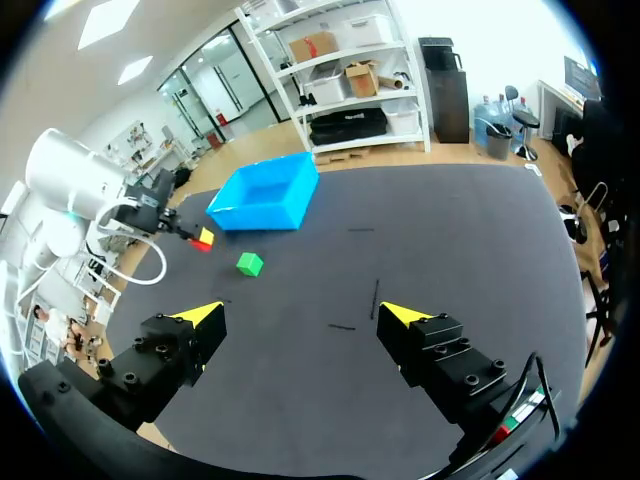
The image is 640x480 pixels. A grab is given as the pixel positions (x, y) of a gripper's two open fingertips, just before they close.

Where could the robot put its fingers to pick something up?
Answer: [[235, 280], [268, 250]]

